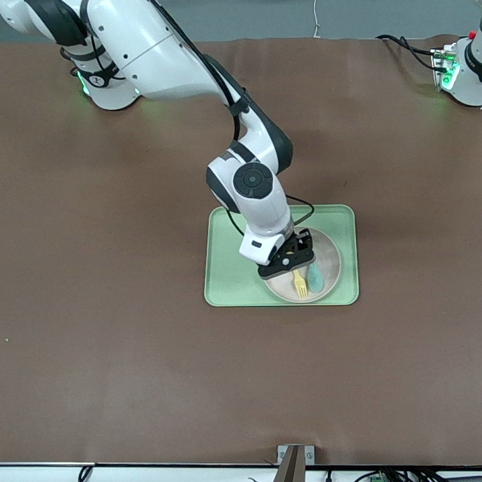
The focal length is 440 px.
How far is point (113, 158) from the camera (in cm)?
125.4
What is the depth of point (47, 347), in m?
1.06
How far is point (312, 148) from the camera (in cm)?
124.3
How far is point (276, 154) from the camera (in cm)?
83.3
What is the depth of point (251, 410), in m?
1.00
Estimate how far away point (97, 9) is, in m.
0.66
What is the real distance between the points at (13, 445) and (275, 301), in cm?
66.6
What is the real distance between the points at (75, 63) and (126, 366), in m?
0.79
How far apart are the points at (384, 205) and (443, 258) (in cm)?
20.4
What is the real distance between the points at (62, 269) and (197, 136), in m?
0.51
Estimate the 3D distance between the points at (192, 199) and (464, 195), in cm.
73.3
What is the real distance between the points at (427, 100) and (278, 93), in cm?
44.2
